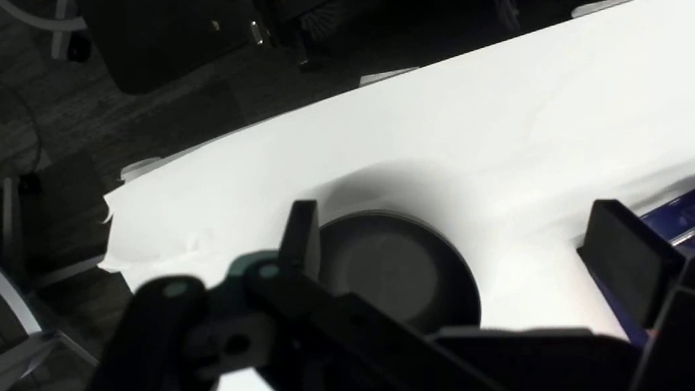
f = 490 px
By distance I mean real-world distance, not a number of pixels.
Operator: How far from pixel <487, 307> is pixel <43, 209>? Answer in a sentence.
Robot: In the real scene, pixel <43, 209> and pixel <487, 307> are separated by 153.4 centimetres, point to point.
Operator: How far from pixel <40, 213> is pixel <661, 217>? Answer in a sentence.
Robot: In the real scene, pixel <661, 217> and pixel <40, 213> are separated by 168.6 centimetres, point to point.
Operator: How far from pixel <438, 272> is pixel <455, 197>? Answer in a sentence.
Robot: In the real scene, pixel <455, 197> and pixel <438, 272> are separated by 7.5 centimetres, point to point.
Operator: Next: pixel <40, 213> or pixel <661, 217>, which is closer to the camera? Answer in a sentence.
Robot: Pixel <40, 213> and pixel <661, 217> differ in depth, and the closer of them is pixel <661, 217>.
